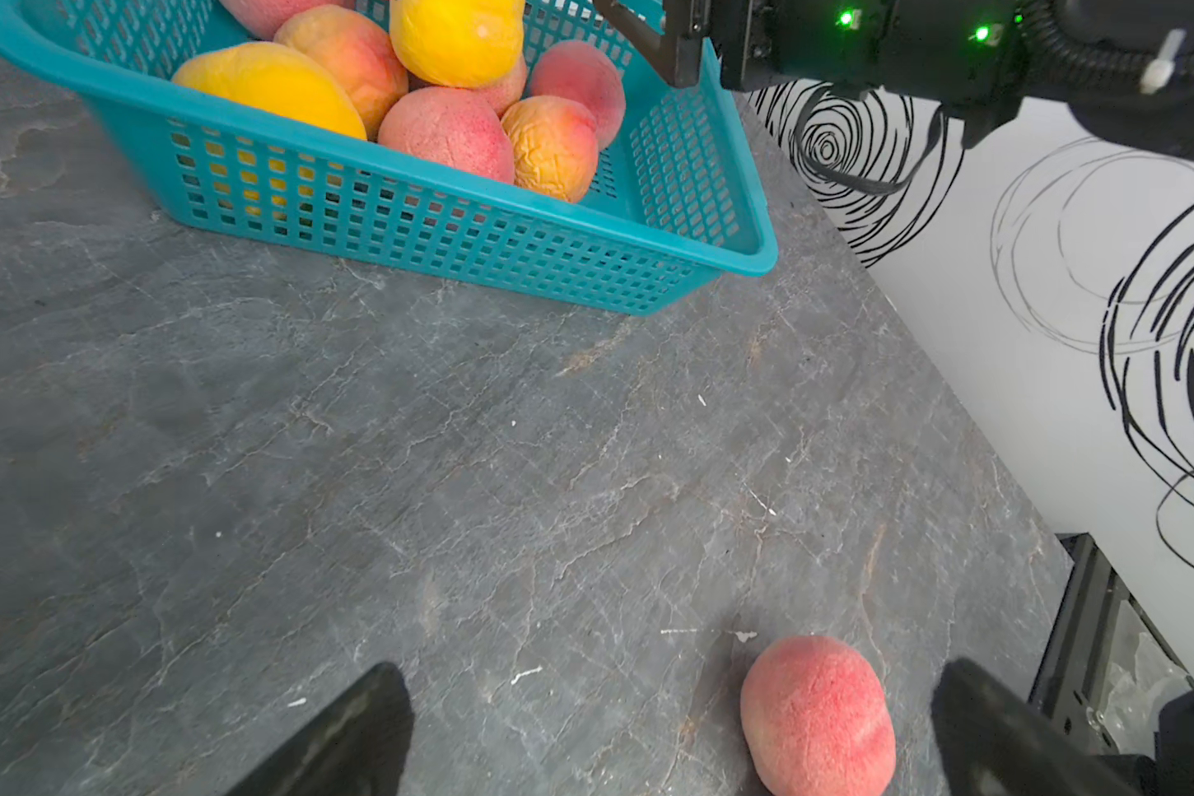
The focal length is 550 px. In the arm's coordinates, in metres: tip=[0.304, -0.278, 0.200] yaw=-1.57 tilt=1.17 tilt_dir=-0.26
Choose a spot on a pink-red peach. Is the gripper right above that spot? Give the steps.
Pink-red peach: at (815, 714)
Where the gripper would land: (430, 752)
Gap right in the image ≈ 0.161 m
Gap up in the image ≈ 0.016 m
Image right, in the arm's axes = (cos(yaw), sin(yaw)) = (cos(-1.57), sin(-1.57)) = (0.001, -1.000)
Image up, in the arm's axes = (-sin(yaw), cos(yaw)) = (1.000, 0.001)
Move = gap right · image right + gap up · image up = 0.161 · (0.001, -1.000) + 0.016 · (1.000, 0.001) = (0.016, -0.161) m
New position = tip + move = (0.304, -0.278) + (0.016, -0.161) = (0.320, -0.439) m
Distance to move = √(0.016² + (-0.161)²) = 0.162 m
Lined up (within 0.02 m)? 0.162 ≥ 0.02, so no
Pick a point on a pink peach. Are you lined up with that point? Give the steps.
Pink peach: at (441, 124)
Where the gripper would land: (430, 752)
Gap right in the image ≈ -0.074 m
Gap up in the image ≈ 0.261 m
Image right, in the arm's axes = (cos(yaw), sin(yaw)) = (cos(-1.57), sin(-1.57)) = (0.001, -1.000)
Image up, in the arm's axes = (-sin(yaw), cos(yaw)) = (1.000, 0.001)
Move = gap right · image right + gap up · image up = -0.074 · (0.001, -1.000) + 0.261 · (1.000, 0.001) = (0.261, 0.074) m
New position = tip + move = (0.304, -0.278) + (0.261, 0.074) = (0.565, -0.204) m
Distance to move = √(0.261² + 0.074²) = 0.271 m
Lined up (within 0.02 m)? 0.271 ≥ 0.02, so no
